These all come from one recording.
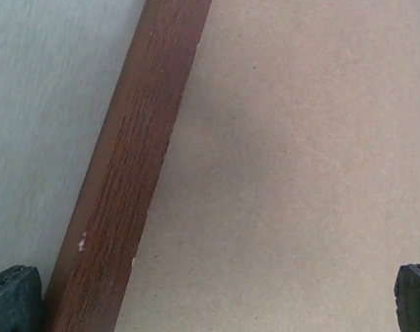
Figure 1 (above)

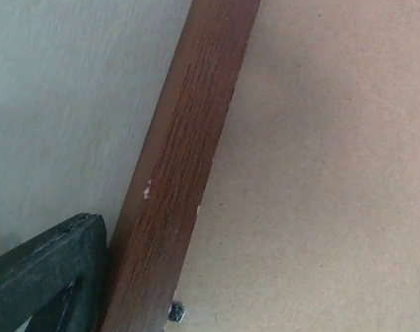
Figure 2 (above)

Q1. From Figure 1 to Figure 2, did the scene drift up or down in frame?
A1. Up.

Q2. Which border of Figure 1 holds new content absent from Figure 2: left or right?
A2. Right.

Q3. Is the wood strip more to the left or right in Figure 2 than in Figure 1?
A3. Right.

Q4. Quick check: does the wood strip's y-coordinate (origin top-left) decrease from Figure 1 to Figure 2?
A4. Yes.

